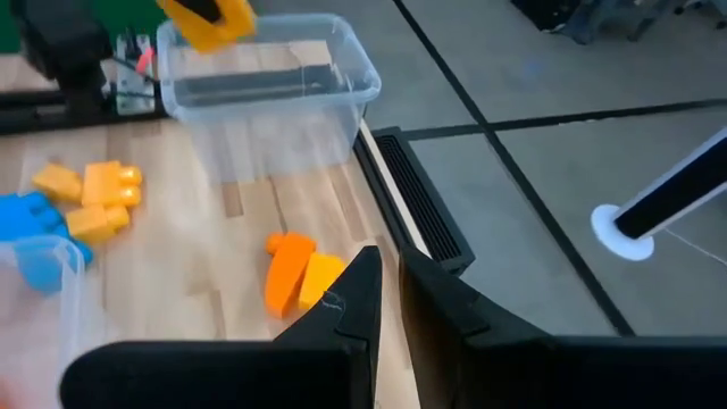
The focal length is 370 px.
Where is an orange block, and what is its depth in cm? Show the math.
Position in the image: (291, 248)
Edges: (266, 305), (295, 233)
Span in pixels = sqrt((295 - 266)^2 + (305 - 233)^2) = 78 px
Real span ≈ 9.3 cm
Depth = focal length * real span / span in pixels = 370 * 9.3 / 78 = 44.1 cm
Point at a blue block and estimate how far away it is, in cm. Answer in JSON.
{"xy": [31, 217], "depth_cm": 41.6}
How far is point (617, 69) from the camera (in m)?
2.63
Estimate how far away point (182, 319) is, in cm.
40.6
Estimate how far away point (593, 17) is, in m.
2.69
